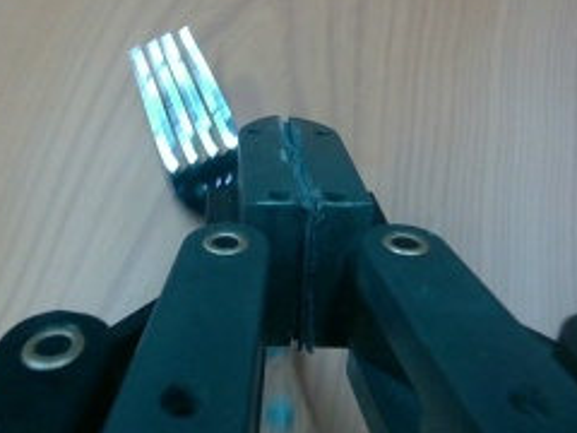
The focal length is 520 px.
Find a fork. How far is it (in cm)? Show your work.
Position in the image: (188, 114)
Opposite edges: (152, 133), (228, 108)
Size in pixels = sqrt((228 - 152)^2 + (133 - 108)^2) = 80 px
True size ≈ 2.4 cm
Depth = focal length * true size / size in pixels = 520 * 2.4 / 80 = 15.6 cm
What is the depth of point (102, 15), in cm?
20.0
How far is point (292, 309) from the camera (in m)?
0.088
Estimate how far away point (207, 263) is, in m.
0.071
